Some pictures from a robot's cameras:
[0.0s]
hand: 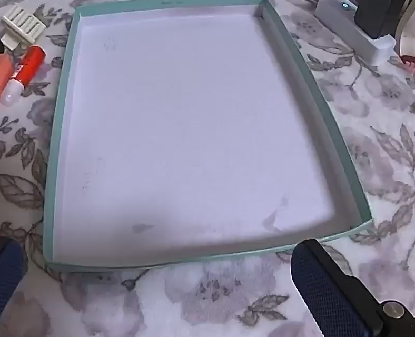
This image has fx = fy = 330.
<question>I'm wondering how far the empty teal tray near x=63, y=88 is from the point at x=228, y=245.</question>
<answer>19.2 centimetres.</answer>
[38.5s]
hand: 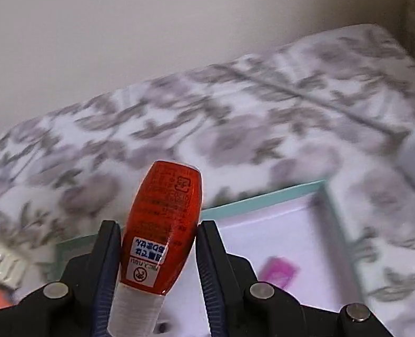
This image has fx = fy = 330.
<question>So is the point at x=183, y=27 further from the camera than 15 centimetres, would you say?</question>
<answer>Yes.</answer>
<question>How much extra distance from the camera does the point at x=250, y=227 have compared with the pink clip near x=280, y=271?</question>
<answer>3.5 centimetres.</answer>
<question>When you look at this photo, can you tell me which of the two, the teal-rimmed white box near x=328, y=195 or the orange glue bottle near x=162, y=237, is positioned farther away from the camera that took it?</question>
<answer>The teal-rimmed white box.</answer>
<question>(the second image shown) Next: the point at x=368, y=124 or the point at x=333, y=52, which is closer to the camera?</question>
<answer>The point at x=368, y=124.</answer>
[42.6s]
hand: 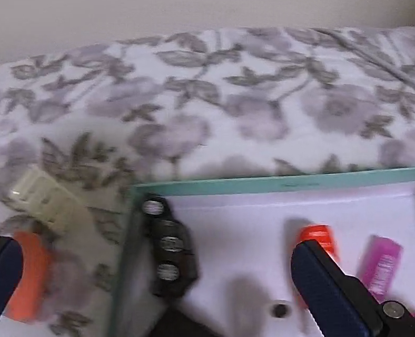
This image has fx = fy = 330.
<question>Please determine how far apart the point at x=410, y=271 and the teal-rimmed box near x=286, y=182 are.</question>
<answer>11.5 centimetres.</answer>
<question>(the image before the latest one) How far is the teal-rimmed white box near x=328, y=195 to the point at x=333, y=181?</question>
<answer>4.2 centimetres.</answer>
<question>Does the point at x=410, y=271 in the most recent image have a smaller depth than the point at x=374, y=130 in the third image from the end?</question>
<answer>Yes.</answer>
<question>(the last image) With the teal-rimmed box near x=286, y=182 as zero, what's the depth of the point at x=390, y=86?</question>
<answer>6.7 centimetres.</answer>
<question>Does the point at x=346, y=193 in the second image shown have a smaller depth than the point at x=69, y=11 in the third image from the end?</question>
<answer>Yes.</answer>
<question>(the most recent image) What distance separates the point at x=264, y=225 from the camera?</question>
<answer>22.2 centimetres.</answer>
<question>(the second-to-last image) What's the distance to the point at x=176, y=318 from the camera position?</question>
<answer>23.1 centimetres.</answer>
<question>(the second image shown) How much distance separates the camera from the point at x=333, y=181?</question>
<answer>27.2 centimetres.</answer>
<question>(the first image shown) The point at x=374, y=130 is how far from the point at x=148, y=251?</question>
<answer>24.4 centimetres.</answer>
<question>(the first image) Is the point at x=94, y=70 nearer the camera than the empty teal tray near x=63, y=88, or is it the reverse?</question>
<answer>The empty teal tray near x=63, y=88.</answer>
